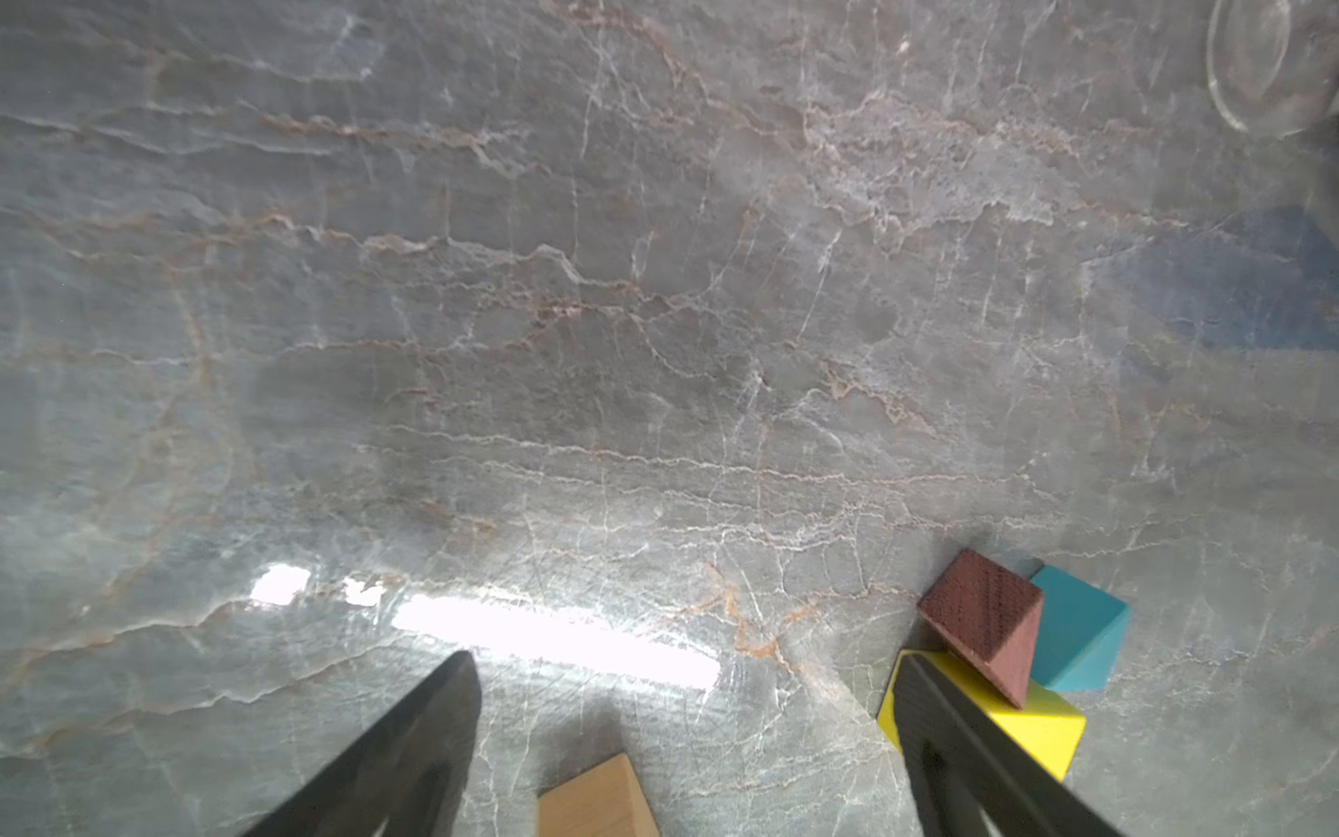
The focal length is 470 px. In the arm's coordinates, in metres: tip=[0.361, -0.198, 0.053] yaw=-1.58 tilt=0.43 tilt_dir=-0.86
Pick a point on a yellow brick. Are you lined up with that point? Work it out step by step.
Yellow brick: at (1048, 725)
Spot straight below the gripper: (633, 574)
Error right in the image ≈ 0.131 m
Error up in the image ≈ -0.057 m
Image right, in the arm's axes = (cos(yaw), sin(yaw)) = (cos(-1.58), sin(-1.58)) = (-0.009, -1.000)
Image up, in the arm's axes = (-sin(yaw), cos(yaw)) = (1.000, -0.009)
Move = error right · image right + error up · image up = 0.131 · (-0.009, -1.000) + (-0.057) · (1.000, -0.009) = (-0.058, -0.130) m
Goal = tip + move = (0.361, -0.198) + (-0.058, -0.130) = (0.303, -0.328) m
Distance to move = √((-0.058)² + (-0.130)²) = 0.142 m
Lined up (within 0.02 m)? 0.142 ≥ 0.02, so no
